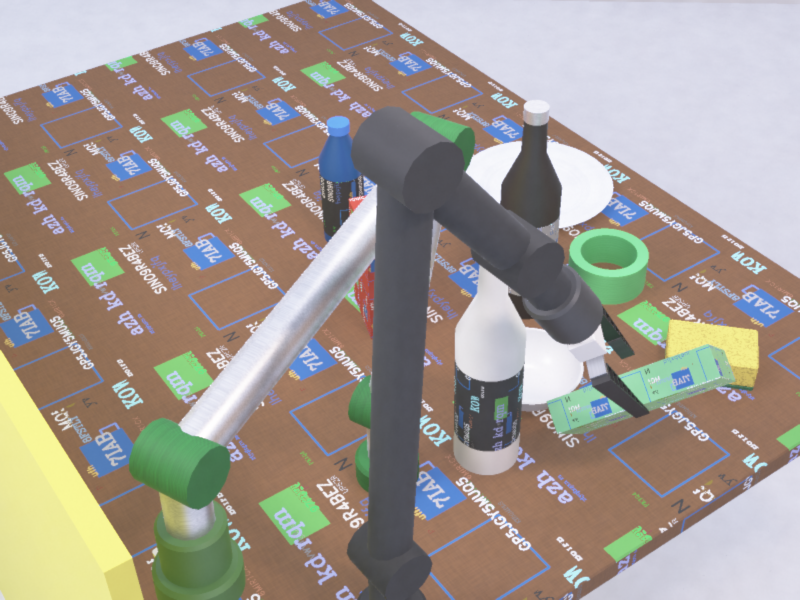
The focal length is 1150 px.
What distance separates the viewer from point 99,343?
1503 mm

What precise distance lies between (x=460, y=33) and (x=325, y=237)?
2376 millimetres

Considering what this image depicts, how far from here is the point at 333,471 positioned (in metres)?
1.328

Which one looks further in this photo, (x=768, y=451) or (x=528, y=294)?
(x=768, y=451)

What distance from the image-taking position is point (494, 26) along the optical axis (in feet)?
12.812

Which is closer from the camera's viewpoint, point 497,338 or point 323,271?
point 323,271

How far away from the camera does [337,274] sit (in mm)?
1025

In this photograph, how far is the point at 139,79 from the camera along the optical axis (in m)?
2.026

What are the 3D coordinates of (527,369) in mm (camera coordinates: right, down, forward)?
(160, 87, 1444)

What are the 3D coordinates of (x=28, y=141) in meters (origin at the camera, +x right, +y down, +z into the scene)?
(-0.606, -0.259, 1.879)

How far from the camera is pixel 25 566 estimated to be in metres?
1.345

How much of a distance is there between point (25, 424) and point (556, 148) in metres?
1.142

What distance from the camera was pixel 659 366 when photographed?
1190mm

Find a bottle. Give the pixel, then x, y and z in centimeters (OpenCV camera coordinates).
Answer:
(488,380), at (9.4, 8.5, 122.1)

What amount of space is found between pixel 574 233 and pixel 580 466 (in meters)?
0.444

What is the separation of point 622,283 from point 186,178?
701 mm

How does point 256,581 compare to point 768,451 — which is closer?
point 256,581

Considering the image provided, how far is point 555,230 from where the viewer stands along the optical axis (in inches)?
56.92
